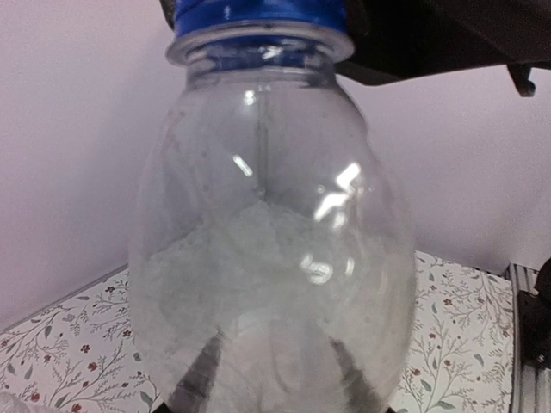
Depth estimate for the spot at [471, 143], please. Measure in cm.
about 51.5 centimetres

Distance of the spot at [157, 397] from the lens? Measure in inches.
about 11.8 inches

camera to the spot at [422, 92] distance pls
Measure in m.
about 0.539 metres

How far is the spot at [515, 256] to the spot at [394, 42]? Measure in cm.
about 72.3 centimetres

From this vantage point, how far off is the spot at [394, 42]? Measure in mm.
about 81 millimetres

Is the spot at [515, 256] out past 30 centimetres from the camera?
yes

